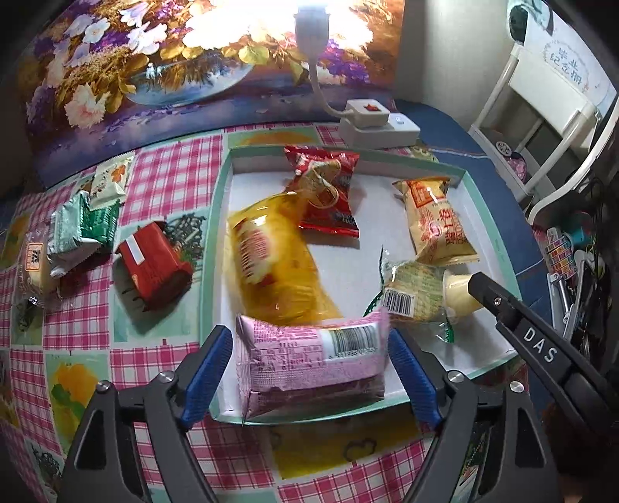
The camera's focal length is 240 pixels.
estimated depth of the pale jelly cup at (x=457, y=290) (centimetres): 16.7
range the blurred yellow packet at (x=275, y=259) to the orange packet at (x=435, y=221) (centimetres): 14.9
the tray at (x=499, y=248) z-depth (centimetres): 20.9
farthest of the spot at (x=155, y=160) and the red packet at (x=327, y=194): spot at (x=155, y=160)
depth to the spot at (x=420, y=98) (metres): 0.379
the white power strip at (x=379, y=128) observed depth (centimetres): 25.8
